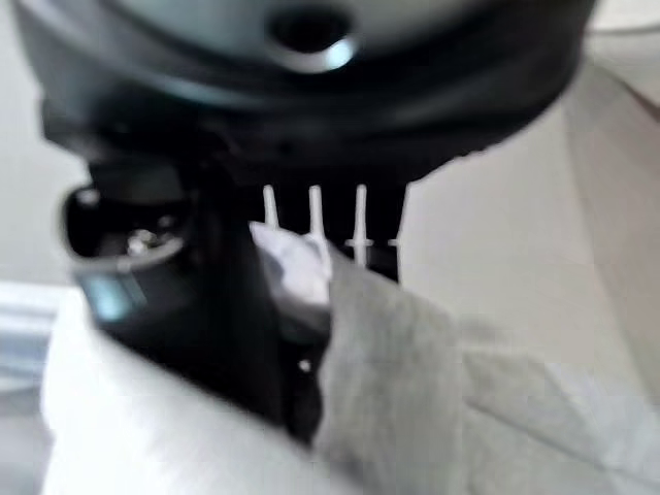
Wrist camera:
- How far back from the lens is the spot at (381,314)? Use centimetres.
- Around 9.8 centimetres.
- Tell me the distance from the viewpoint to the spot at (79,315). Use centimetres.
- About 7.9 centimetres.
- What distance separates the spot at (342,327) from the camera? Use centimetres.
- About 9.5 centimetres from the camera.
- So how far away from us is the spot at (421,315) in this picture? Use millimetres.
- The spot at (421,315) sits about 103 millimetres away.
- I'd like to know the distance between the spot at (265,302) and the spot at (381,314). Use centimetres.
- The distance is about 3.8 centimetres.
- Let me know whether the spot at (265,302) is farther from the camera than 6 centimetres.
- yes
